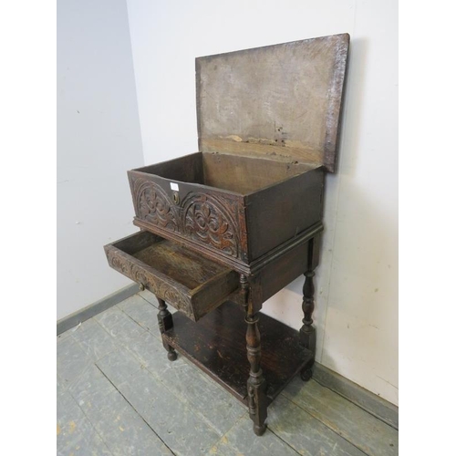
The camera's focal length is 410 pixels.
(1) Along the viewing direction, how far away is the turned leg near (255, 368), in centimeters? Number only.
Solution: 145.5
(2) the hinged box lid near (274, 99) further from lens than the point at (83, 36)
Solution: no
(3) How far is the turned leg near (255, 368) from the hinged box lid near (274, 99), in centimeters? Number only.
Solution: 95.5
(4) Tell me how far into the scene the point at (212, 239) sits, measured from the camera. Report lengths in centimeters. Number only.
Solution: 132.8
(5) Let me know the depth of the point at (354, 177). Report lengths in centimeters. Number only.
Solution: 138.7
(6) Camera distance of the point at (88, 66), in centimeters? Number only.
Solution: 195.4
